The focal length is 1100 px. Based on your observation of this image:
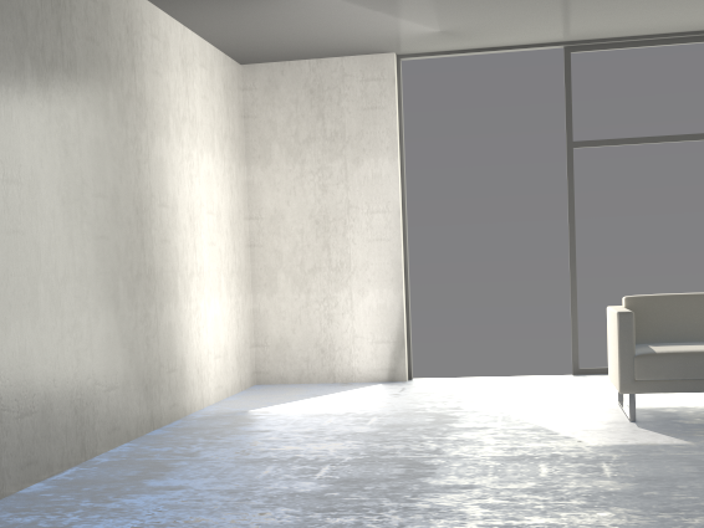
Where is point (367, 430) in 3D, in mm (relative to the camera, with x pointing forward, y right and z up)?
(5951, 84, -905)

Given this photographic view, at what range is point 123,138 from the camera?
19.8ft

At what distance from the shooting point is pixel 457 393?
24.8 feet

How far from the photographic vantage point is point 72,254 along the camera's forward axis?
5.26 m

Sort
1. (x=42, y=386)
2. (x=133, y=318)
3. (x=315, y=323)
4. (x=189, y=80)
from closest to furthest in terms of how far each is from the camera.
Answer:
1. (x=42, y=386)
2. (x=133, y=318)
3. (x=189, y=80)
4. (x=315, y=323)

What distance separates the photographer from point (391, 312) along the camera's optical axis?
8.49m

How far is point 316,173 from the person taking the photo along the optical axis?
858 cm

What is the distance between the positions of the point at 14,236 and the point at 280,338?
412 centimetres

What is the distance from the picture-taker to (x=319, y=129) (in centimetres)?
858

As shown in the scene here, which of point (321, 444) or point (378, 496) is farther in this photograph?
point (321, 444)

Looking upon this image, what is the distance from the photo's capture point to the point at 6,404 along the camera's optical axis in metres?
4.50

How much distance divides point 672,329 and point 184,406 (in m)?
2.97

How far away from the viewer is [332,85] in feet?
28.1

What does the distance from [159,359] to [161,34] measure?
198cm

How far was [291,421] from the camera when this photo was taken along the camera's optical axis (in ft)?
21.0

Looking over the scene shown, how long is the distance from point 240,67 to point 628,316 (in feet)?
13.2

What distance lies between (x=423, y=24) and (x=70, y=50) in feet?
9.56

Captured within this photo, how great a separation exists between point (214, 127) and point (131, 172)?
180cm

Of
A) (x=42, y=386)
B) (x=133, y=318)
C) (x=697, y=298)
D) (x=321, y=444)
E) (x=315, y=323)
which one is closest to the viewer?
(x=42, y=386)

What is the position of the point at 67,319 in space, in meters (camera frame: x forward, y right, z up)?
(5.15, -1.34, -0.26)

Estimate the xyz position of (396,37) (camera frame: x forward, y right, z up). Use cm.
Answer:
(795, 31, 159)

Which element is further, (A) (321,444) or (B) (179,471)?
(A) (321,444)

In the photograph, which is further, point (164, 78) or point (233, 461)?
point (164, 78)
